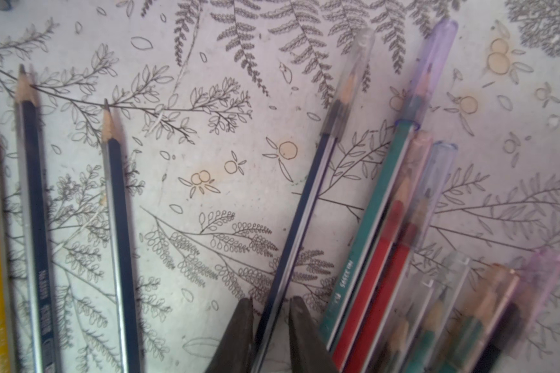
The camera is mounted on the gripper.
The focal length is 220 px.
the purple cap located at 435,51 real width (centimetres):
1.2
depth reading for the purple cap located at 435,51 (centimetres):
10.4
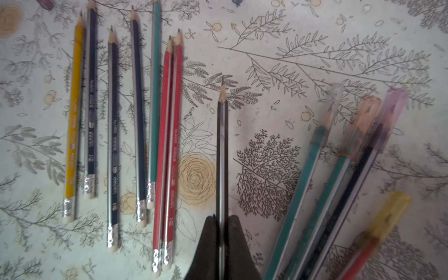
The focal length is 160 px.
depth reading for the bare-tipped red pencil located at 175,110 (centimetres):
13.0
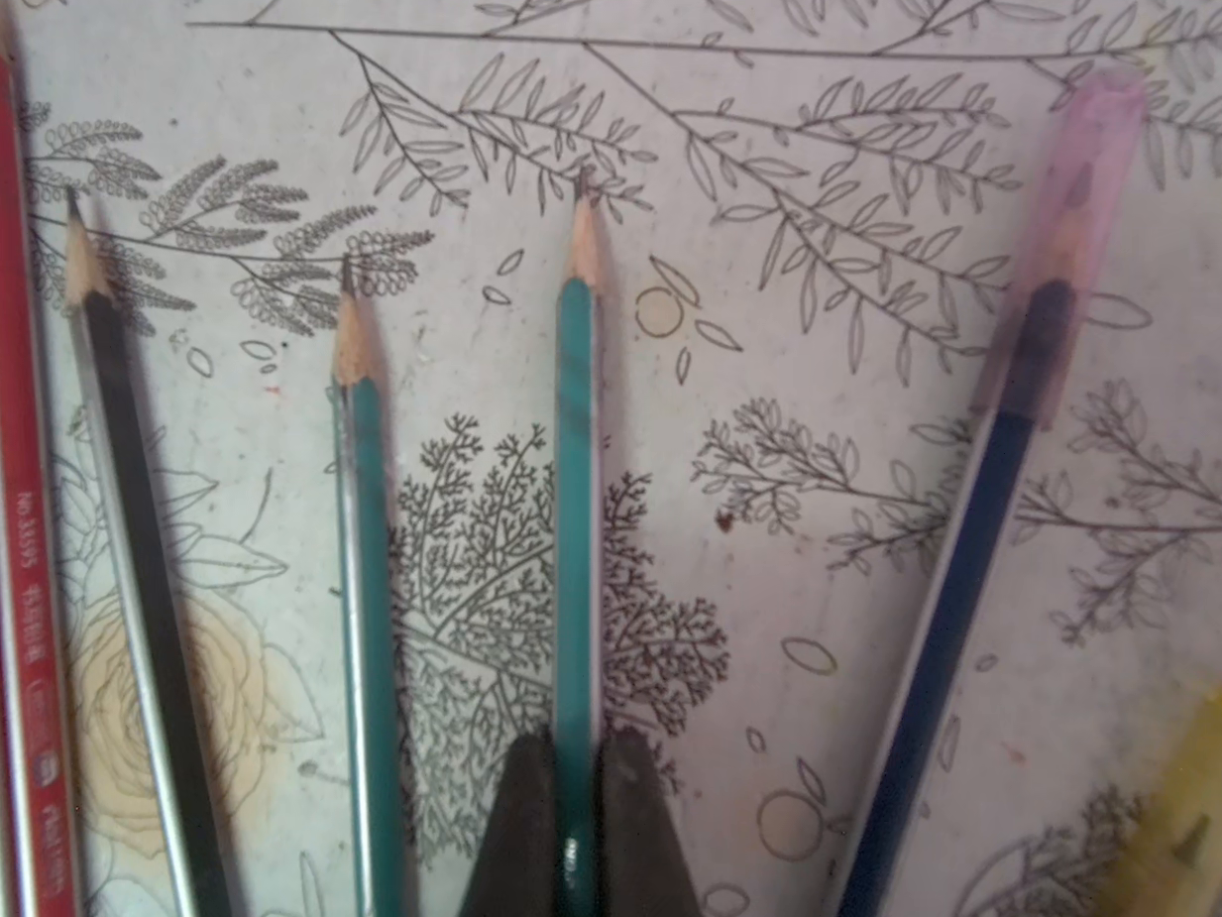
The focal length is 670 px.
depth reading for the pink cap (centimetres):
9.1
